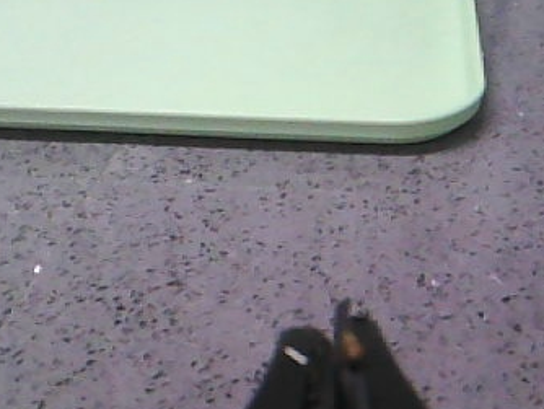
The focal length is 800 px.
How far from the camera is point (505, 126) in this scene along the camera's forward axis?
29.4cm

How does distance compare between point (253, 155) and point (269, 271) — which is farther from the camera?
point (253, 155)

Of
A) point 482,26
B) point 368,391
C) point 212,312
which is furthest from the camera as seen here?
point 482,26

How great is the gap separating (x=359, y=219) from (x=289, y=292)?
0.130 ft

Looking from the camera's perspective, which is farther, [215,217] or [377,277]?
[215,217]

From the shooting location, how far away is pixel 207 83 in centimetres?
32.9

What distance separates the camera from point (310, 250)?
0.24 m

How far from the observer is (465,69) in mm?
330

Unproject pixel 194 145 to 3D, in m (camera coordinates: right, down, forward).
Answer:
(-0.028, -0.022, 0.295)

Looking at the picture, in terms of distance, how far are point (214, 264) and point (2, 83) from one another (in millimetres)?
152

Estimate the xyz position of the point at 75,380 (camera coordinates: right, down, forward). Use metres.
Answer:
(-0.048, 0.043, 0.203)

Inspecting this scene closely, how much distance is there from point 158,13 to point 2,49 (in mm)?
75

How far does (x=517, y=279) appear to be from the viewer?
0.22m

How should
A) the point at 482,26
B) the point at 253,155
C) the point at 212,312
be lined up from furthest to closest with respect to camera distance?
the point at 482,26 > the point at 253,155 > the point at 212,312

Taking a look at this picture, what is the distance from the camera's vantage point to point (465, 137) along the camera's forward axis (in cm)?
28.9

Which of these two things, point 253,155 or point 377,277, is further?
point 253,155

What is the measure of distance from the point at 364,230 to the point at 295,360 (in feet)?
0.49

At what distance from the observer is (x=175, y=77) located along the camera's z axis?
336 mm

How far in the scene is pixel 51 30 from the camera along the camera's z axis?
1.245ft

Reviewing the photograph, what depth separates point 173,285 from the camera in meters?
0.23

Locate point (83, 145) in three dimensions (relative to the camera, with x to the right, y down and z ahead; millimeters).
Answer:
(-69, -22, 299)

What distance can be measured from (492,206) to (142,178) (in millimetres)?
118

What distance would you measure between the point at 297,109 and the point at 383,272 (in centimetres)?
9.9
